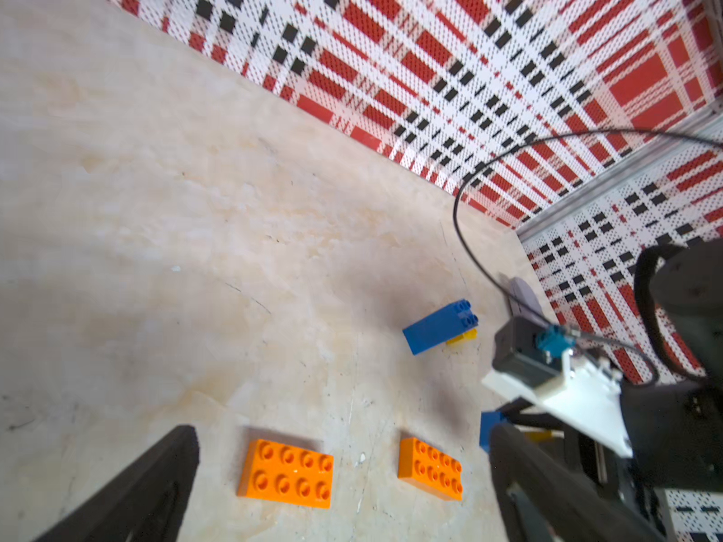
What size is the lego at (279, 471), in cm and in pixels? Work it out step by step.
Real size ~ 6.5 cm
Endpoints: (244, 466), (332, 479)
Apparent size = sqrt((332 - 244)**2 + (479 - 466)**2) = 89 px
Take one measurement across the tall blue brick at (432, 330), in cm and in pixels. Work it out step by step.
Real size ~ 8.1 cm
Endpoints: (408, 343), (471, 311)
Apparent size = sqrt((471 - 408)**2 + (343 - 311)**2) = 71 px
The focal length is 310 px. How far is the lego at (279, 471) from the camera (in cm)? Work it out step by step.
Distance from the camera = focal length * real size / apparent size = 310 * 6.5 / 89 = 22.6 cm
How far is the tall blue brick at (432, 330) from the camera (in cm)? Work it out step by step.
Distance from the camera = focal length * real size / apparent size = 310 * 8.1 / 71 = 35.4 cm
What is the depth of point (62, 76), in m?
0.274
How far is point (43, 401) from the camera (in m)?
0.173
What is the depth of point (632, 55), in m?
0.517
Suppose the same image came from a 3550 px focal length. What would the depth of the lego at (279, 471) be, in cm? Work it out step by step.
Distance from the camera = focal length * real size / apparent size = 3550 * 6.5 / 89 = 259.3 cm
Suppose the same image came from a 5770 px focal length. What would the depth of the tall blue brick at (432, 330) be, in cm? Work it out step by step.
Distance from the camera = focal length * real size / apparent size = 5770 * 8.1 / 71 = 658.3 cm
